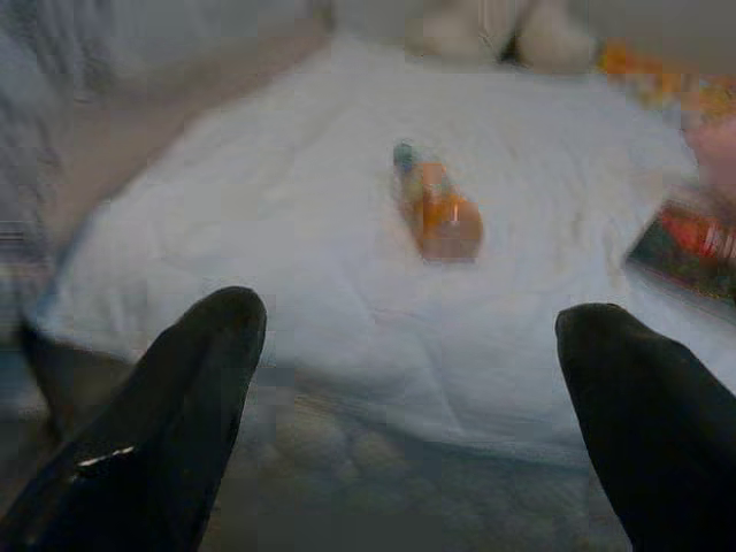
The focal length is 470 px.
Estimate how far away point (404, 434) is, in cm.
38.0
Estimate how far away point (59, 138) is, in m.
0.42
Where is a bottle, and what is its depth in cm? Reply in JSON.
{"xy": [445, 224], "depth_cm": 40.9}
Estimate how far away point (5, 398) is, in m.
0.35
